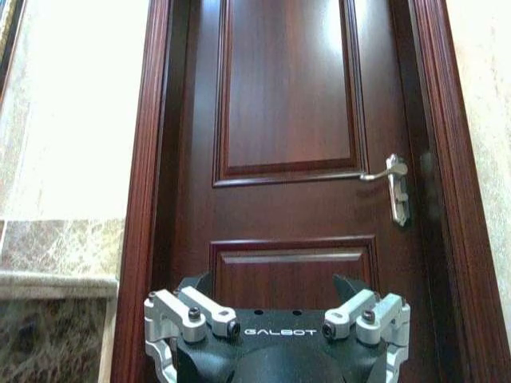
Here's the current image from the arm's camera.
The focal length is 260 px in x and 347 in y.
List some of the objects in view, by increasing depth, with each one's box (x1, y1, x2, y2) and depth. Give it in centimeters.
silver door handle: [359, 154, 410, 227]; 64.6 cm
brown wooden door: [170, 0, 438, 381]; 79.0 cm

